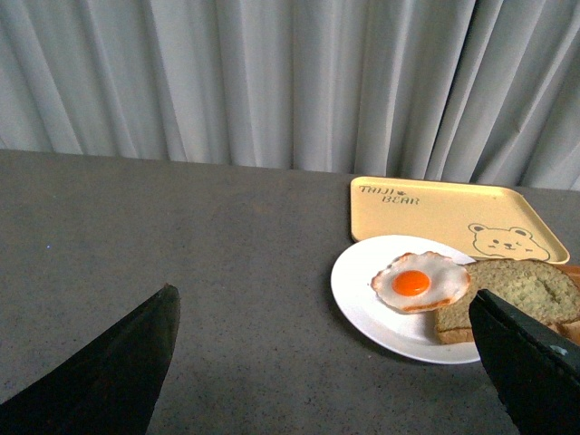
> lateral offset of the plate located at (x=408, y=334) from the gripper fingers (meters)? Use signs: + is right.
+0.119
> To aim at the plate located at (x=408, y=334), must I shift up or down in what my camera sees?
down
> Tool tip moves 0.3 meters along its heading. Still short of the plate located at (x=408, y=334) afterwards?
No
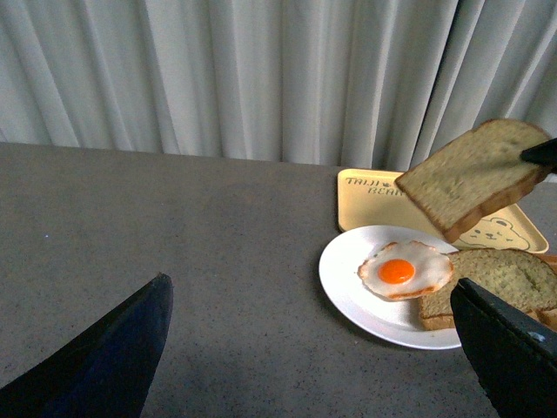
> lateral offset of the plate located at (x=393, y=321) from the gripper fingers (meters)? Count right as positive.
+0.119
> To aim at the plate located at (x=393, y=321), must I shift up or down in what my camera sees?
down
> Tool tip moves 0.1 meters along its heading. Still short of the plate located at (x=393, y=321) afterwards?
Yes
